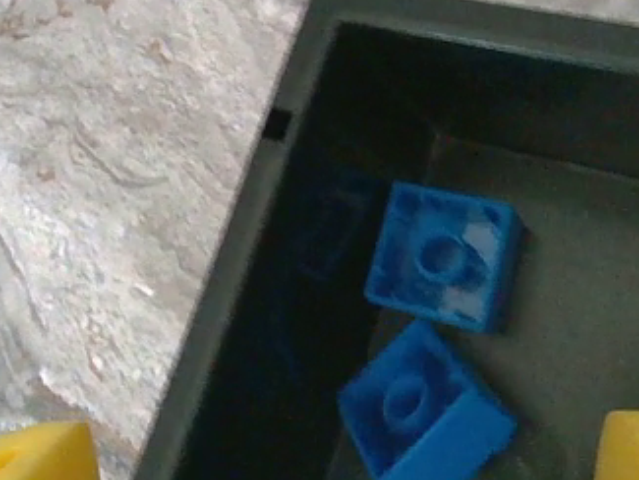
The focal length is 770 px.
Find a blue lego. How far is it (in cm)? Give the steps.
Position in the image: (425, 423)
Edges: (367, 366), (471, 479)
Apparent span = sqrt((471 - 367)^2 + (479 - 366)^2) = 154 px
True span ≈ 3.6 cm
Depth = focal length * true span / apparent span = 770 * 3.6 / 154 = 18.0 cm
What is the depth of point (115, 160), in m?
0.278
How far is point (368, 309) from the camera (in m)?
0.212
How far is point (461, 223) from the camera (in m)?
0.197
